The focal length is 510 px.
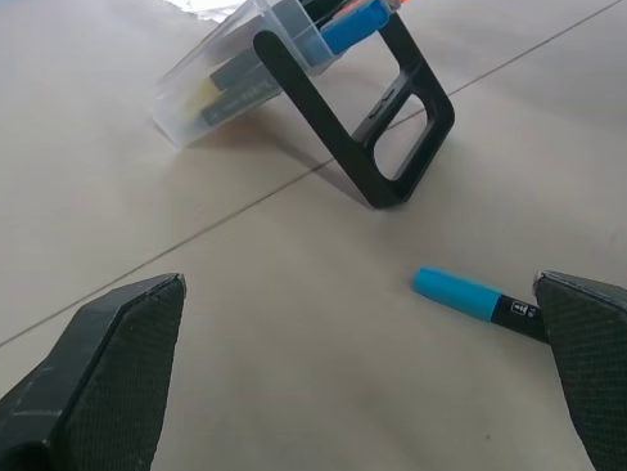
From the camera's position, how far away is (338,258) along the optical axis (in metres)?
0.220

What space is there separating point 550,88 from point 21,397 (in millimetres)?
303

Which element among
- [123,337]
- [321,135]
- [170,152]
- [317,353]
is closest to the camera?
[123,337]

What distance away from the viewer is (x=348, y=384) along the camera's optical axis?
175 millimetres

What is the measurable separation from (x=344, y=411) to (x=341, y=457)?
1.6 centimetres

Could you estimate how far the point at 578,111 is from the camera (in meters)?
0.270

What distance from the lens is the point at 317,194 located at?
25.1cm

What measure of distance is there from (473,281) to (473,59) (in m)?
0.179

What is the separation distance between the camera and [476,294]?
0.192m

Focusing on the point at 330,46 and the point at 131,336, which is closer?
the point at 131,336

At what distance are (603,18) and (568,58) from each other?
0.057 metres

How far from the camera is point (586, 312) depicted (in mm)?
81

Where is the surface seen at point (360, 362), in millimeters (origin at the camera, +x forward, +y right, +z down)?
(181, 17, 46)

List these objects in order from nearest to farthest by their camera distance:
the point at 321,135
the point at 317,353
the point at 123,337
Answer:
the point at 123,337 < the point at 317,353 < the point at 321,135

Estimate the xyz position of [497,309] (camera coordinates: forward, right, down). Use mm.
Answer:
(186, 69, 27)

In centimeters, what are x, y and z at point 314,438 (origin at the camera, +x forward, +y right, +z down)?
(16.1, 0.0, 6.6)

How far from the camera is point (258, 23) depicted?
203 mm

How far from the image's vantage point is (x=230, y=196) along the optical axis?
257mm

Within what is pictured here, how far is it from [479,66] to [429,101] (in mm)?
72

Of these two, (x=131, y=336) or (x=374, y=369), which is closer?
(x=131, y=336)

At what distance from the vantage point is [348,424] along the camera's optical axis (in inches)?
6.46

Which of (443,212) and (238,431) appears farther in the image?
(443,212)

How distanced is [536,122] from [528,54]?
0.073 metres
